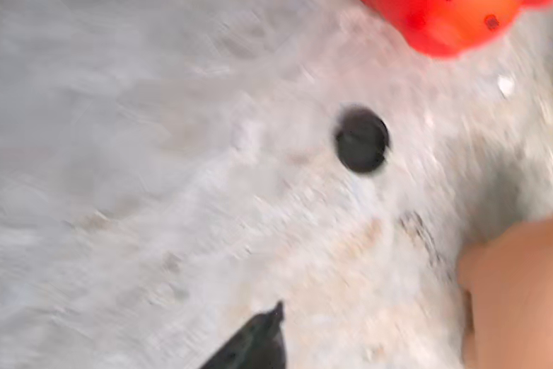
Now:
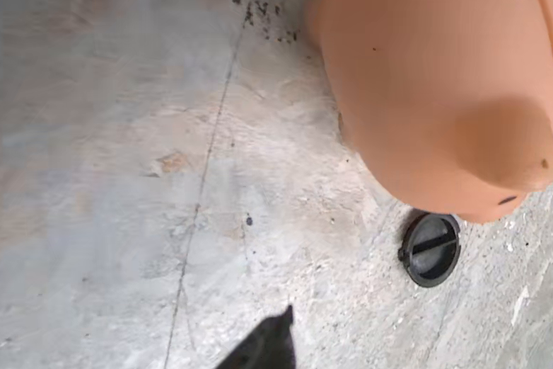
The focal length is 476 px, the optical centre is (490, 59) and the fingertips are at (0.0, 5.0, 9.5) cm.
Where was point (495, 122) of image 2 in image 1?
out of view
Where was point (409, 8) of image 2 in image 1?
[543, 280]
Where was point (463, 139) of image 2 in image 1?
out of view
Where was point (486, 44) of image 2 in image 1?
out of view
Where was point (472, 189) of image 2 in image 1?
out of view
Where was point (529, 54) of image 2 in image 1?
out of view
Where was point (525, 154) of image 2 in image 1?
out of view
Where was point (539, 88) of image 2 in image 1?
out of view
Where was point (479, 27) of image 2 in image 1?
out of view
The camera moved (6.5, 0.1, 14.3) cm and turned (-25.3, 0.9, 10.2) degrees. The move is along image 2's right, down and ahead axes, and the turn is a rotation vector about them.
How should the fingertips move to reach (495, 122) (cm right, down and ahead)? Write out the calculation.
In image 1: out of view, so can't triangulate
Depth by eye ~ 15.3 cm
Right of the camera = (x - centre x) * depth / focal length = (495 - 490) * 15.3 / 476 = 0.2 cm
Down from the camera = (y - centre y) * depth / focal length = (122 - 59) * 15.3 / 476 = 2.0 cm
Offset = (right, down, depth) - fingertips = (0.2, 2.0, 15.3) - (0.0, 5.0, 9.5) = (0.2, -3.0, 5.8) cm
If I closed now, would that point be between the fingertips? no
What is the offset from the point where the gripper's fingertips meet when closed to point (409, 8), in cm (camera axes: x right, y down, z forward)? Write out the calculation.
In image 1: (543, 280)
Lens distortion: small
Without the rotation = (543, 280) rotated by (25.3, -0.9, -10.2) degrees = (548, 46)
Parallax in x = 548 - 409 = 139 px
Pixels from centre = 548 - 490 = 58 px
Depth = (focal length * move right - pixels from centre * move ahead) / parallax = (476 * 6.5 - 58 * 14.3) / 139 = (3094 - 829.4) / 139 = 2264.6 / 139 = 16.3 cm
Right of the camera = (x - centre x) * depth / focal length = (409 - 490) * 16.3 / 476 = -2.8 cm
Down from the camera = (y - centre y) * depth / focal length = (8 - 59) * 16.3 / 476 = -1.7 cm
Offset = (right, down, depth) - fingertips = (-2.8, -1.7, 16.3) - (0.0, 5.0, 9.5) = (-2.8, -6.7, 6.8) cm
If I closed now, would that point be between the fingertips? no
